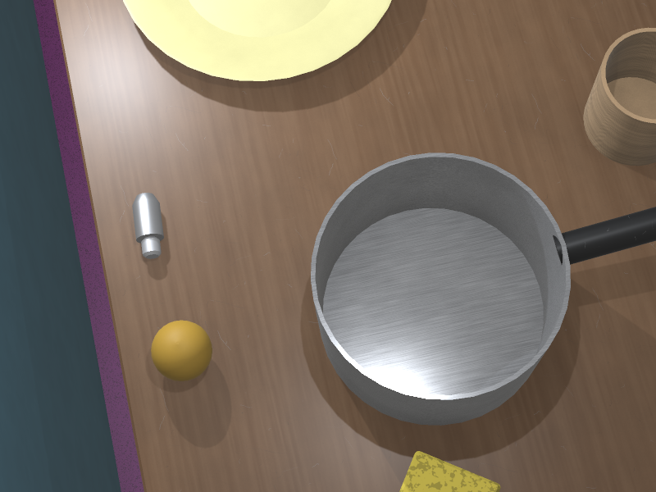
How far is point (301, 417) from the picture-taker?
921 mm

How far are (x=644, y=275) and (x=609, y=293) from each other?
1.17 inches

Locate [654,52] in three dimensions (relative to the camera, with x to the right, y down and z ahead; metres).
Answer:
(0.239, -0.142, 0.955)

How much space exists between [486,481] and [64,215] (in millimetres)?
1110

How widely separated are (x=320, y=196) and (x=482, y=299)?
14.4 centimetres

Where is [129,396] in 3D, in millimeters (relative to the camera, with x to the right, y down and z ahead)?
(-141, 107, 929)

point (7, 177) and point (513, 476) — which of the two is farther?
point (7, 177)

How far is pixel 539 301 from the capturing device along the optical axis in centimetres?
94.0

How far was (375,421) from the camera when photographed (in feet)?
3.01

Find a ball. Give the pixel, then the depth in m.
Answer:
[181,350], 0.895 m

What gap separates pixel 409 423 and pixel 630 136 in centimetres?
25.8

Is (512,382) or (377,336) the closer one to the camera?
(512,382)

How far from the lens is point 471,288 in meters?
0.94

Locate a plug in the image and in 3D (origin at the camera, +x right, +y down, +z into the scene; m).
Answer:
(148, 224), at (-0.131, -0.016, 0.949)

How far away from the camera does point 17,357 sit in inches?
51.20

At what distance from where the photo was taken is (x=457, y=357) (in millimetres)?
928

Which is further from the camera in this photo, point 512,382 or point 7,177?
point 7,177

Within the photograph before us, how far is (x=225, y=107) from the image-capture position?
100.1cm

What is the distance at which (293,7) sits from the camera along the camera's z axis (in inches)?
40.28
